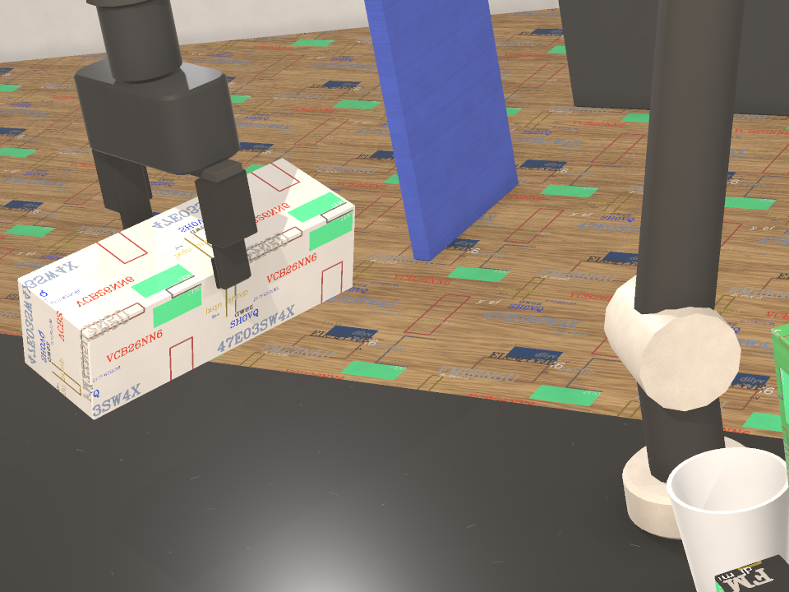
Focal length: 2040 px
Q: How far is the box at (170, 296) to the point at (197, 489)? No need to be exact. Say it as you would aloud.
A: Thirty-nine centimetres.
Q: How far apart, point to point, are the point at (643, 200) and the point at (337, 223)? No need to be exact. Say it as you would aloud.
A: Twenty-one centimetres.
Q: Next, the distance between the point at (546, 204) and the point at (454, 39). No need to be exact. Say it as you would aloud.
A: Thirty-seven centimetres.
Q: Depth ordering question: the point at (197, 489) in front of the box at (170, 296) relative to the camera? Write 1 for yes and 0 for no.
A: 0
Q: how much farther is the point at (454, 39) compared to the point at (786, 454)
No need to be exact. Say it as you would aloud.
A: Two hundred forty-six centimetres.
Q: Of the point at (546, 204) and the point at (337, 223), which has the smaller depth?
A: The point at (337, 223).
Q: 60 centimetres: is the point at (198, 158) farther than that from the camera? Write 1 for yes and 0 for no.
A: 1
Q: The point at (643, 200) — depth? No need to be exact. Say it as you would aloud.
A: One hundred thirty-five centimetres.
